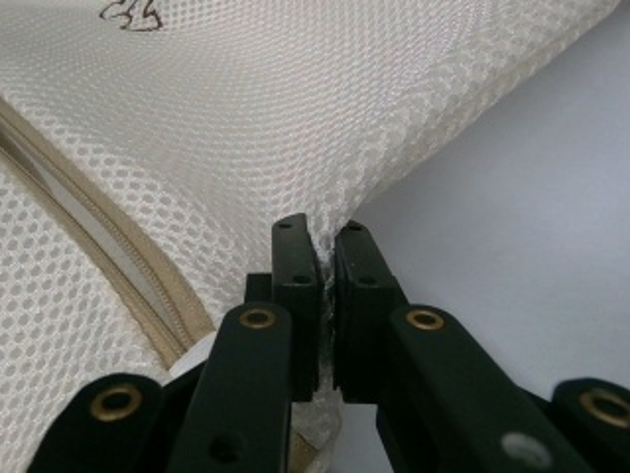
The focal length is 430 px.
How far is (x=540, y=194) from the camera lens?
14.2cm

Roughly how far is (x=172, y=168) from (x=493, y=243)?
9.8 cm

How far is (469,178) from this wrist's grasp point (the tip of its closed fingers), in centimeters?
6.8

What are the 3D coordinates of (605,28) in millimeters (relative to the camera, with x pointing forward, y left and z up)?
(175, -112, 81)

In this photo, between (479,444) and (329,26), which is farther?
(329,26)

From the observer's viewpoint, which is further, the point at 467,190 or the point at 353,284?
the point at 467,190

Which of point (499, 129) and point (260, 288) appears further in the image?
point (499, 129)

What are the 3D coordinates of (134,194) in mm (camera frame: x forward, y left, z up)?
(99, 43, 10)

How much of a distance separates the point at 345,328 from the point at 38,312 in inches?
2.78

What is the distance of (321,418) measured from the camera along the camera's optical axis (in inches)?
3.34

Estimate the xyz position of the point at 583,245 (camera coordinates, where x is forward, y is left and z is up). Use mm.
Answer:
(132, -79, -3)

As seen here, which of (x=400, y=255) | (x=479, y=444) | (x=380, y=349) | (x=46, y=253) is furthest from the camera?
(x=400, y=255)

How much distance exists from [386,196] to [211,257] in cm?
7.1

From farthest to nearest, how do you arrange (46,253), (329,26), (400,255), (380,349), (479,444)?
1. (329,26)
2. (400,255)
3. (46,253)
4. (380,349)
5. (479,444)

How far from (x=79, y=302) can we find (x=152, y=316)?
1.9 centimetres

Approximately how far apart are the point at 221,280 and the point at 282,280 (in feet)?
0.07

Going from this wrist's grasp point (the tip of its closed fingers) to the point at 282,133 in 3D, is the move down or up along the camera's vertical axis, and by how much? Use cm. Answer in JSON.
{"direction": "up", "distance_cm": 4.3}

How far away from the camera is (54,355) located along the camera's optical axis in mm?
90

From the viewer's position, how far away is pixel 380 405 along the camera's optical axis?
76mm

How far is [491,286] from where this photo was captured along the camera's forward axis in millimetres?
129

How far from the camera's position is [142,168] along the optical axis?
0.347ft

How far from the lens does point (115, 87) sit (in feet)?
0.47

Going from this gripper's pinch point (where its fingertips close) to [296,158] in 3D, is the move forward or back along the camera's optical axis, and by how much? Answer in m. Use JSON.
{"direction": "forward", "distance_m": 0.027}

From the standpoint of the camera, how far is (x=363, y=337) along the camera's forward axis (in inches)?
2.99

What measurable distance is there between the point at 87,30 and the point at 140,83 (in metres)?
0.05

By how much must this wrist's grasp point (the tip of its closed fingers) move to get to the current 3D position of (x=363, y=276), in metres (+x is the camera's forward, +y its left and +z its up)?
(-0.036, -0.009, -0.001)

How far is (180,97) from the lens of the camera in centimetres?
15.6
